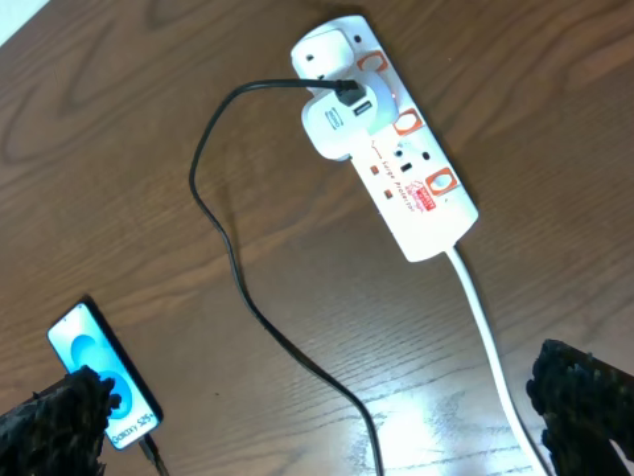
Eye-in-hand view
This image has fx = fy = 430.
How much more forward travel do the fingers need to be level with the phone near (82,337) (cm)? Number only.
30.5
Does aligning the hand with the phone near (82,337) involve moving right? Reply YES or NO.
NO
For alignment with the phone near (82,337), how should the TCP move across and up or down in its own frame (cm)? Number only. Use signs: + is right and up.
[-24.3, -22.4]
